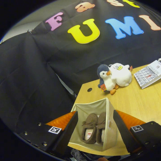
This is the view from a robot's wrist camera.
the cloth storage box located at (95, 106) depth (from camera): 323 mm.
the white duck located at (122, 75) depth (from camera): 427 mm.
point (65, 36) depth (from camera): 684 mm.
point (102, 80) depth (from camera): 491 mm.
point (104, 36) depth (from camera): 580 mm.
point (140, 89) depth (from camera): 355 mm.
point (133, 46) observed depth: 519 mm.
